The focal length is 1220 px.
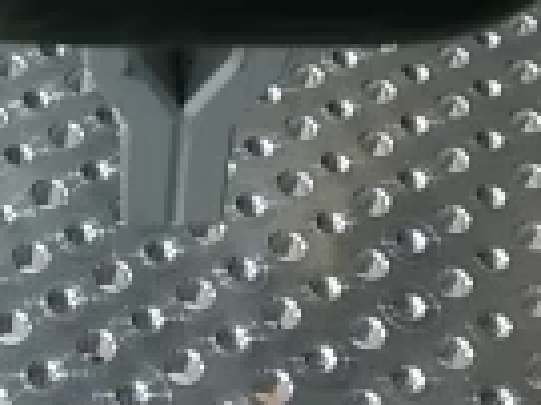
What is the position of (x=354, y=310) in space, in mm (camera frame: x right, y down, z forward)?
(19, 25, 297)

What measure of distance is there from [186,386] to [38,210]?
0.189 ft

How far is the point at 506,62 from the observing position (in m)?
0.36

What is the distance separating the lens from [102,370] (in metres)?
0.27

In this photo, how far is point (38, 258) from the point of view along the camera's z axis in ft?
0.95

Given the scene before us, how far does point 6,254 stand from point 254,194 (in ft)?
0.22

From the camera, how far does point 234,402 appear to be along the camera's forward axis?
274mm

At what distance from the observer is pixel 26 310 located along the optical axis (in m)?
0.28

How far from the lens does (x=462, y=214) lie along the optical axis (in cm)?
32.3

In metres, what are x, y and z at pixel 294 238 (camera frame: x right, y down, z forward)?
(0.006, 0.009, 0.307)

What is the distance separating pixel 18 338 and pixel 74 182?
4.6 cm

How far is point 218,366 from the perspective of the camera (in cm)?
27.9

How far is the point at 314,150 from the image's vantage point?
1.066ft

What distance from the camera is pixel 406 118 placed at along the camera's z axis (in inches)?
13.41

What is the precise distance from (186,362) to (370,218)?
2.56 inches

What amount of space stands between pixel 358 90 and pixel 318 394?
9.8 centimetres

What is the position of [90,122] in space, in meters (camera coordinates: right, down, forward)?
(-0.047, -0.021, 0.315)
